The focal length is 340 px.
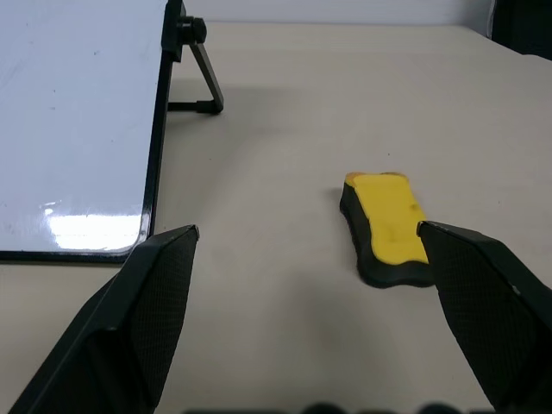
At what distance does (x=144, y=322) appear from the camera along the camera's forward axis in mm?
65

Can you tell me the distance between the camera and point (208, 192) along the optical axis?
21.1 cm

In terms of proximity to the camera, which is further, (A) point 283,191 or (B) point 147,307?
(A) point 283,191

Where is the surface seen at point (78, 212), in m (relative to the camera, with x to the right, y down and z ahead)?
(-0.091, 0.003, 0.159)

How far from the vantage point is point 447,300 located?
0.087 metres

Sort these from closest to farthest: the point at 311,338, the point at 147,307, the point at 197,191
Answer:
the point at 147,307, the point at 311,338, the point at 197,191

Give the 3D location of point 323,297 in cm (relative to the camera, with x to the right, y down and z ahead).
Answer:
(2.4, 4.3, 15.9)

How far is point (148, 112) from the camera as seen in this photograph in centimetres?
17.4

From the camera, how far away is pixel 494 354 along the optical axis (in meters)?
0.069

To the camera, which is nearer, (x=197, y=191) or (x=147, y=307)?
(x=147, y=307)

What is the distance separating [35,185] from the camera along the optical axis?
0.530 ft

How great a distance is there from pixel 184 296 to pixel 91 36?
0.166 metres

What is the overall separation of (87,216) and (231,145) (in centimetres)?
12.0

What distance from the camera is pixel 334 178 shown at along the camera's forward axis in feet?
0.751

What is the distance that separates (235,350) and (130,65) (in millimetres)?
152

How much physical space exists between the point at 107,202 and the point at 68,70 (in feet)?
0.254

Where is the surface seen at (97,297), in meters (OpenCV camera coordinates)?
(-0.034, 0.018, 0.066)

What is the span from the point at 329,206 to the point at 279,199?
0.103 ft

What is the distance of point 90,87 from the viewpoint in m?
0.175

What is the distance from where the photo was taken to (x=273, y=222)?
0.643 feet

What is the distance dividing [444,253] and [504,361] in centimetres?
2.9

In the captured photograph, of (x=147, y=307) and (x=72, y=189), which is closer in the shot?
(x=147, y=307)

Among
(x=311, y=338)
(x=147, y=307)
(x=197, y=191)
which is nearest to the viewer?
(x=147, y=307)
